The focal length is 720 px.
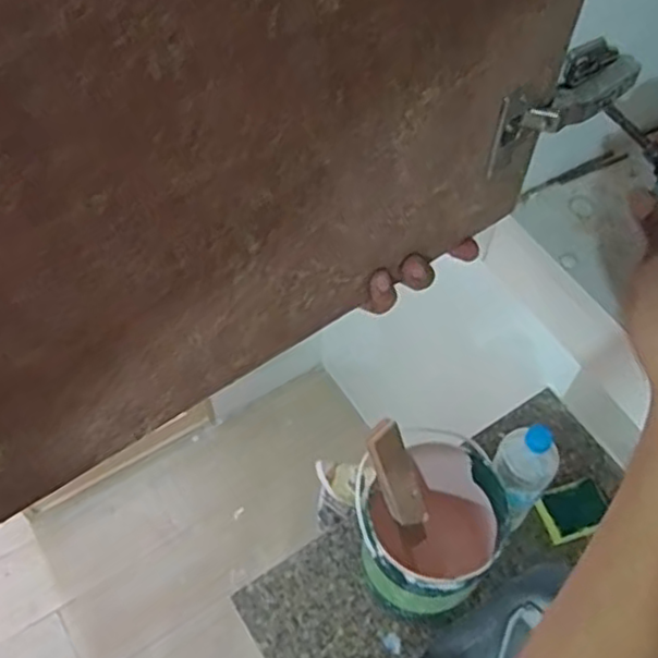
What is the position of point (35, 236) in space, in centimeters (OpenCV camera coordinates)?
(-10.2, -3.2, 26.1)

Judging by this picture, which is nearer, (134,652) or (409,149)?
(409,149)

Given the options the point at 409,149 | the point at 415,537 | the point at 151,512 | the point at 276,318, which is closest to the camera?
the point at 409,149

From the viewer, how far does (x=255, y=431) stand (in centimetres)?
206.8

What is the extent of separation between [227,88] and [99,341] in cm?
12.6

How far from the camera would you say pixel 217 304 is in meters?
0.36

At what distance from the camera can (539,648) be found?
0.36 meters

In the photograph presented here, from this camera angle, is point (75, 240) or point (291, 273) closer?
point (75, 240)

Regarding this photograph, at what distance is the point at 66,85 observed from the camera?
0.746 ft

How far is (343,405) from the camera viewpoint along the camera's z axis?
2.04 m

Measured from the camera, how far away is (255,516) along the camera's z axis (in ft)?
6.40

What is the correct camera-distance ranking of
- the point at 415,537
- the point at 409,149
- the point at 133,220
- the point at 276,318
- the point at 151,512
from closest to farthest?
the point at 133,220 < the point at 409,149 < the point at 276,318 < the point at 415,537 < the point at 151,512

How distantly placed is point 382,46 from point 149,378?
19.3 centimetres

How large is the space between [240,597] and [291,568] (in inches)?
3.22

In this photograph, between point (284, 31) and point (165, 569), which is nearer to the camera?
point (284, 31)

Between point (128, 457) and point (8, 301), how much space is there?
187.6cm

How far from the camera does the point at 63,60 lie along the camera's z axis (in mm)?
221

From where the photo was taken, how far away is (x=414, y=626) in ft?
3.24

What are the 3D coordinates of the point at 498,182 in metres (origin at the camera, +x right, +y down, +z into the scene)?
(0.107, -0.092, 0.448)

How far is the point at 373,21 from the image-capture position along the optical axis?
28.7 cm

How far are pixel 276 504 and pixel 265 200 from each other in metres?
1.72

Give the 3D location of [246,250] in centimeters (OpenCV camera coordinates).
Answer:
(-3.8, -3.7, 34.3)

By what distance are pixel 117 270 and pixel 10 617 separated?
1.87 metres
